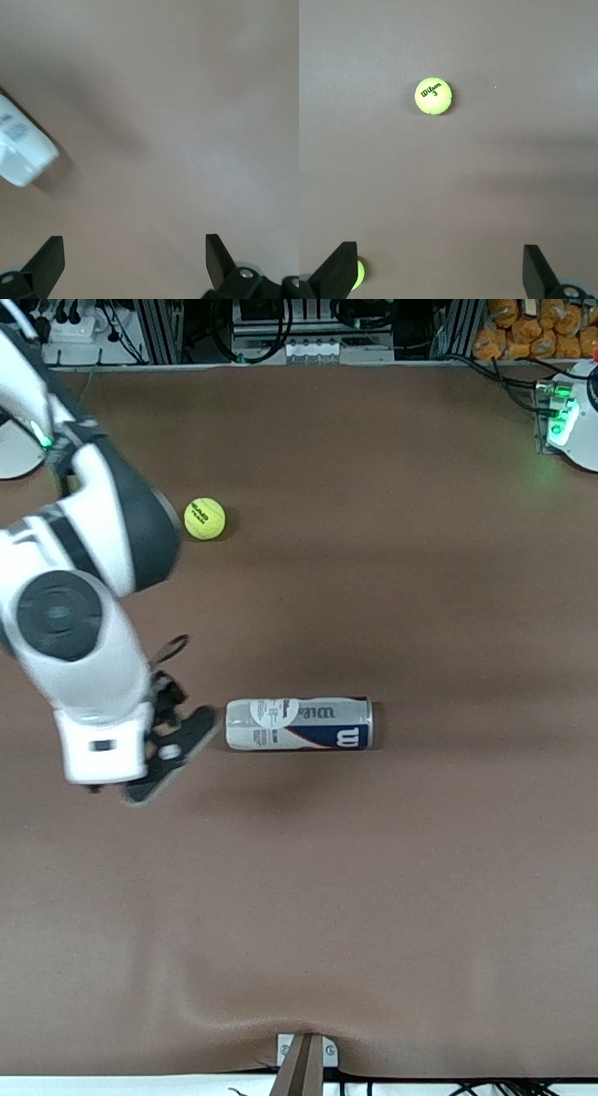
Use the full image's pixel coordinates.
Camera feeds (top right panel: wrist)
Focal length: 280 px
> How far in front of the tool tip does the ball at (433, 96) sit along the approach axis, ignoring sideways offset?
35.6 centimeters.
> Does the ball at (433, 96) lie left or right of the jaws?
Left.
